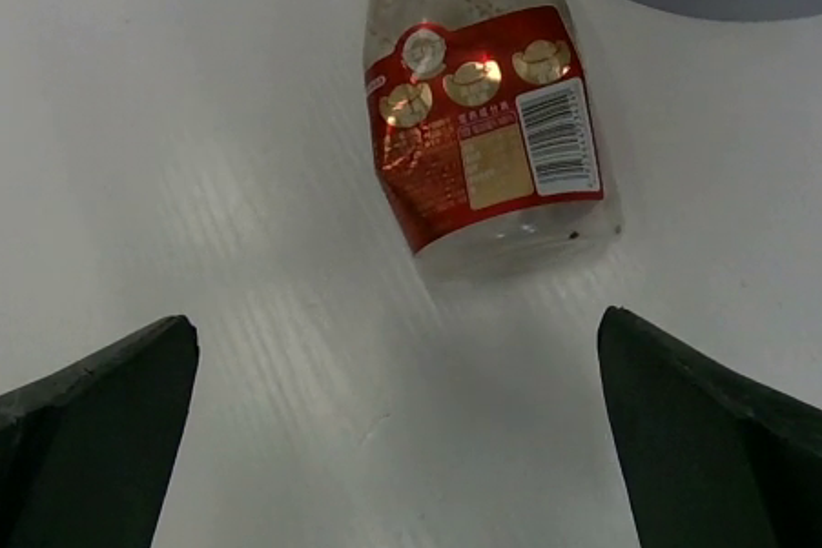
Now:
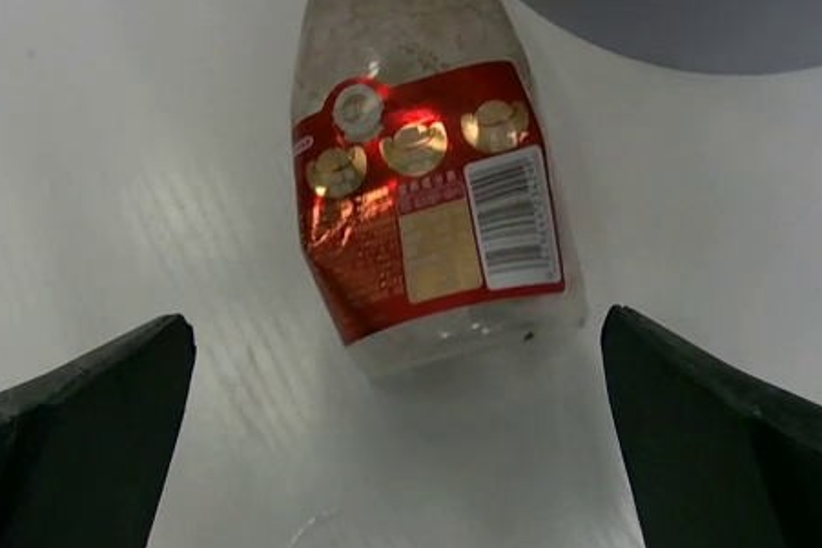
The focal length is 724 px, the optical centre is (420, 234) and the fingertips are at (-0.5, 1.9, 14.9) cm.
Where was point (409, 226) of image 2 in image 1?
[470, 148]
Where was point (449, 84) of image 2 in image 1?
[501, 27]
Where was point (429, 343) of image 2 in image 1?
[487, 244]
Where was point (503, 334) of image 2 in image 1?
[551, 233]
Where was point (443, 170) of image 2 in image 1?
[498, 101]
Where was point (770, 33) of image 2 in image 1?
out of view
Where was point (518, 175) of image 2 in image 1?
[562, 102]
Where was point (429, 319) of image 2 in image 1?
[488, 222]
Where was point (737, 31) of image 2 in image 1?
out of view
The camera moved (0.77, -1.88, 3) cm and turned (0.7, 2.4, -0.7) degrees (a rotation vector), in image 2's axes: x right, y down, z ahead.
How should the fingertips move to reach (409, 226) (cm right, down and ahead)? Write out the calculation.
Same point in image 1: (470, 148)
Lens distortion: small
With the camera's turn undone = (470, 148) rotated by (-0.7, -2.4, 0.7) degrees = (441, 158)
Parallax in y = 158 - 226 = -68 px
Pixels from centre = 158 - 234 = -76 px
Depth = (focal length * move down - pixels from centre * move ahead) / parallax = (724 * (-1.88) - (-76) * 3) / (-68) = (-1361.12 - (-228)) / (-68) = -1133.12 / (-68) = 16.7 cm
Right of the camera = (x - centre x) * depth / focal length = (409 - 420) * 16.7 / 724 = -0.3 cm
Down from the camera = (y - centre y) * depth / focal length = (226 - 234) * 16.7 / 724 = -0.2 cm
From the fingertips = (right, down, depth) - fingertips = (-0.3, -0.2, 16.7) - (-0.5, 1.9, 14.9) = (0.2, -2.1, 1.8) cm
Between the fingers? no
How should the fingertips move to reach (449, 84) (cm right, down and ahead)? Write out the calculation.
Same point in image 1: (501, 27)
Lens distortion: small
With the camera's turn undone = (501, 27) rotated by (-0.7, -2.4, 0.7) degrees = (473, 38)
Parallax in y = 38 - 84 = -46 px
Pixels from centre = 38 - 234 = -196 px
Depth = (focal length * move down - pixels from centre * move ahead) / parallax = (724 * (-1.88) - (-196) * 3) / (-46) = (-1361.12 - (-588)) / (-46) = -773.12 / (-46) = 16.8 cm
Right of the camera = (x - centre x) * depth / focal length = (449 - 420) * 16.8 / 724 = 0.7 cm
Down from the camera = (y - centre y) * depth / focal length = (84 - 234) * 16.8 / 724 = -3.5 cm
From the fingertips = (right, down, depth) - fingertips = (0.7, -3.5, 16.8) - (-0.5, 1.9, 14.9) = (1.2, -5.4, 1.9) cm
Between the fingers? no
